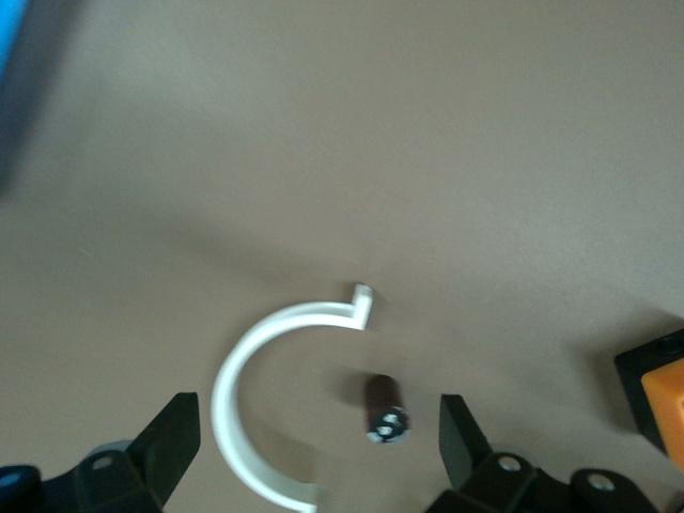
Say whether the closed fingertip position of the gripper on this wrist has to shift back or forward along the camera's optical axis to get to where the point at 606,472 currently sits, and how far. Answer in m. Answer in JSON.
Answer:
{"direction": "back", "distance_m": 0.067}

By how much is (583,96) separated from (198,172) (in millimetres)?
269

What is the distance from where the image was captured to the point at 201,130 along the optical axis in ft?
0.936

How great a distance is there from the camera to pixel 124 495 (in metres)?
0.087

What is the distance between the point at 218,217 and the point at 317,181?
0.076 meters

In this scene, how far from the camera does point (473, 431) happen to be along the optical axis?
0.402 feet

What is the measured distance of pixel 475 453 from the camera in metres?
0.114

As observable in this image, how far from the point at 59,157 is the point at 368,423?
28.3cm

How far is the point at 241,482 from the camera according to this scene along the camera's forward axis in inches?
13.18

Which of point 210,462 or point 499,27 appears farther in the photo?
point 210,462

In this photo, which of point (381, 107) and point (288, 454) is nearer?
point (381, 107)

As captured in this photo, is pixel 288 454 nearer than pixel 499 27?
No

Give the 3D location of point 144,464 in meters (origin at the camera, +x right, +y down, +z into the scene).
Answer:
(-0.055, 0.056, 0.113)

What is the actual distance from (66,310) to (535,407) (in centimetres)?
36.6

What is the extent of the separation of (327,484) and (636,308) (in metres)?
0.274

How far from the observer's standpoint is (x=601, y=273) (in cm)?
29.9

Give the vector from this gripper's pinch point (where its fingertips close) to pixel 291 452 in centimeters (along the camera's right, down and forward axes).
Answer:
(-3.3, 9.1, 16.5)

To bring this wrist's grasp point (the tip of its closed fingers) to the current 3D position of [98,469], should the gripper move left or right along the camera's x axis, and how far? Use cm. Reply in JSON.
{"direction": "left", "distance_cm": 5.1}

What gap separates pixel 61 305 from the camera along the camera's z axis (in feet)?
1.016

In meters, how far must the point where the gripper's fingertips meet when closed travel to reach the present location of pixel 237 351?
0.140

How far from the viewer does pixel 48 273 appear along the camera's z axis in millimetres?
305

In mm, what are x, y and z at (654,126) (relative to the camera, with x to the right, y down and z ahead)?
(211, -92, 280)

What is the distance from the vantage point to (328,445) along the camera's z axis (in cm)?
32.7

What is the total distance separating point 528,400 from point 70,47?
41.4cm

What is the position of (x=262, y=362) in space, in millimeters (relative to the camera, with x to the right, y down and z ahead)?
(-63, 77, 315)
